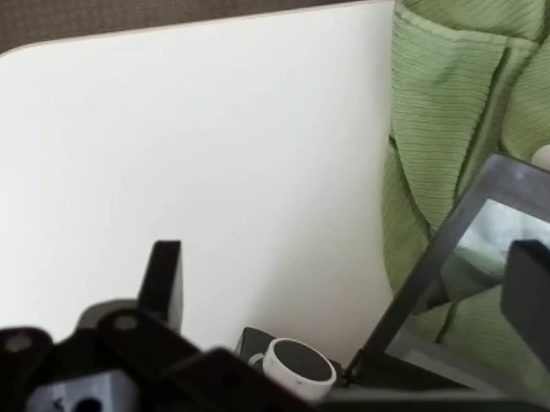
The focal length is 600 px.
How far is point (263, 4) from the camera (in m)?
1.10
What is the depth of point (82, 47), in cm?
38.9
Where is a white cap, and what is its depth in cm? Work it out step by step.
Position in the image: (295, 364)
Edges: (268, 348), (331, 388)
Size in the image = sqrt((331 - 268)^2 + (388 - 348)^2) = 75 px
Actual size ≈ 4.1 cm
Depth = focal length * actual size / size in the image = 600 * 4.1 / 75 = 32.8 cm
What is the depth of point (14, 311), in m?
0.43
